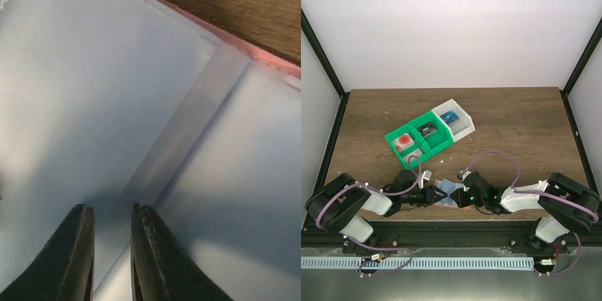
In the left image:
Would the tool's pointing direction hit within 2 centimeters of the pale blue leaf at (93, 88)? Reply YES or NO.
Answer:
NO
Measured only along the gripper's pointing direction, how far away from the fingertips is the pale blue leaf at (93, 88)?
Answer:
Roughly 0.3 inches ahead of the tips.
